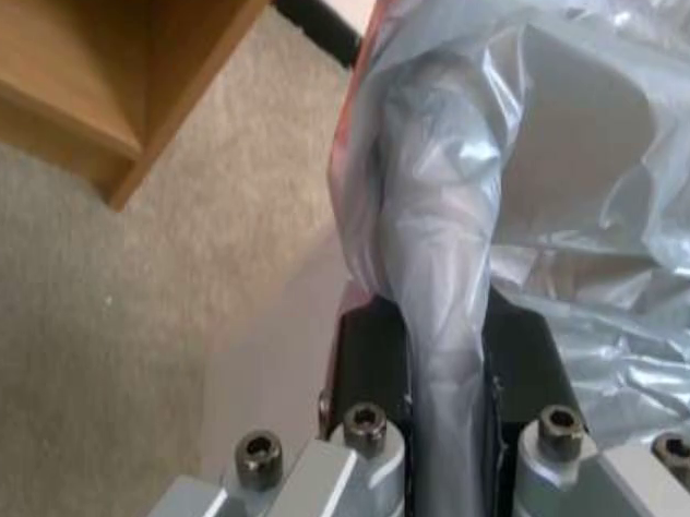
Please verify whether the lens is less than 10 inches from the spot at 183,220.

No.

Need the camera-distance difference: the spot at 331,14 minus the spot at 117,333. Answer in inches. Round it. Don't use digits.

Fifteen inches.

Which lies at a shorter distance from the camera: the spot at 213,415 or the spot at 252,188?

The spot at 213,415.

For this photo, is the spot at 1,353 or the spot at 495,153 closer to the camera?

The spot at 495,153.

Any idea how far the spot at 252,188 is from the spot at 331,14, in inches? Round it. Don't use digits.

Twelve inches.

